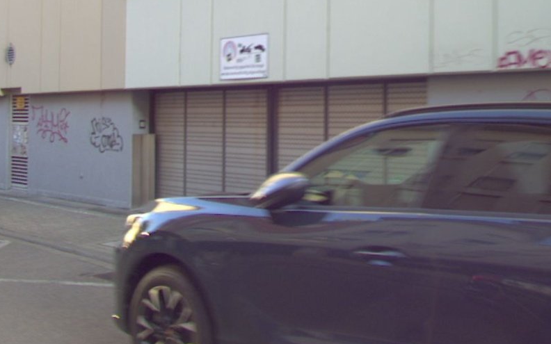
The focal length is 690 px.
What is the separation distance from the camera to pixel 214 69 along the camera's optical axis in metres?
9.96

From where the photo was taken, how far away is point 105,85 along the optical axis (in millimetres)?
11994

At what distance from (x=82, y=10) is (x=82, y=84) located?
1296 millimetres

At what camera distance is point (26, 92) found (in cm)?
1409

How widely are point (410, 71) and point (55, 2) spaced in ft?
27.1

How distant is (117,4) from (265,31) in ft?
12.1

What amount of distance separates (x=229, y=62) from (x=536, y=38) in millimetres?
4523

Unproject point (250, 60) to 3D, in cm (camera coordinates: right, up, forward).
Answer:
(-34, 149, 942)

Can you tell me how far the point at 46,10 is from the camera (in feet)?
44.2

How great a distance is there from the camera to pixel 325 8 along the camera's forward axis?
8.44 m

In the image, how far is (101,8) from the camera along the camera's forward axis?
39.6 ft

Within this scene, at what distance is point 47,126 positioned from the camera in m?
13.8

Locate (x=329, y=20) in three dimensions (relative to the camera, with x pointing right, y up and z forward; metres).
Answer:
(0.67, 1.82, 8.41)

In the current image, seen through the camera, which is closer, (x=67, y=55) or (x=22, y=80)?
(x=67, y=55)

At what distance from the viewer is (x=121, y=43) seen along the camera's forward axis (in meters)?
11.7

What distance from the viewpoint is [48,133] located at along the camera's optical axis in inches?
542

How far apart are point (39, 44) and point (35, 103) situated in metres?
1.18

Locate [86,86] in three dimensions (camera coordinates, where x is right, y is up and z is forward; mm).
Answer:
(-3355, 1499, 12445)

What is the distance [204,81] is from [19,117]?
6.40m
